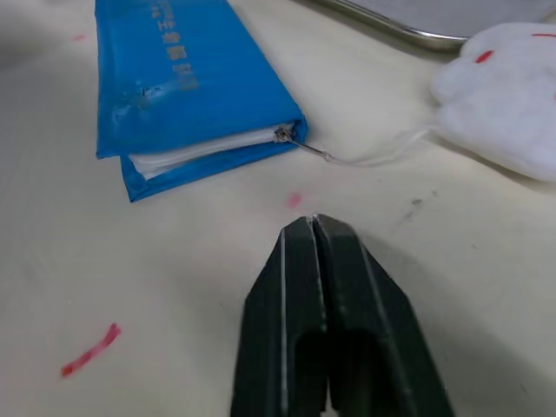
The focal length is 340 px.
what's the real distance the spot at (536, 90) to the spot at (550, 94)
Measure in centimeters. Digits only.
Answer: 0.4
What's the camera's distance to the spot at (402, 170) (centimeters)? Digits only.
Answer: 14.1
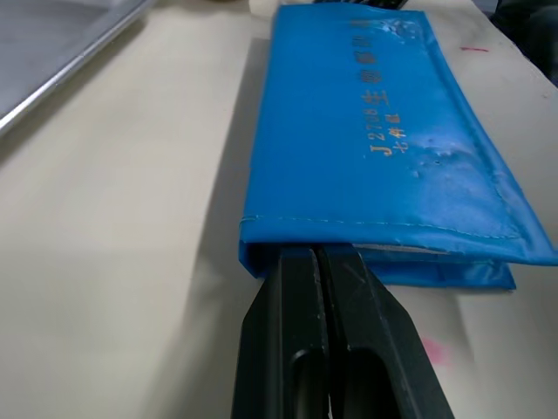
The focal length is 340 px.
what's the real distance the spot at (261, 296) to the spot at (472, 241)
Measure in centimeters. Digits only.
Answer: 5.7
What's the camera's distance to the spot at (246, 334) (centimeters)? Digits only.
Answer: 6.6
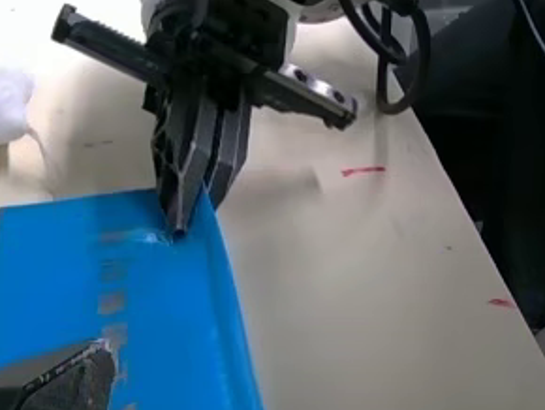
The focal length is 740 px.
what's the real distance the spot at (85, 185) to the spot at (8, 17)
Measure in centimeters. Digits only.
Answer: 20.6
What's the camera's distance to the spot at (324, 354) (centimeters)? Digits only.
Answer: 24.7
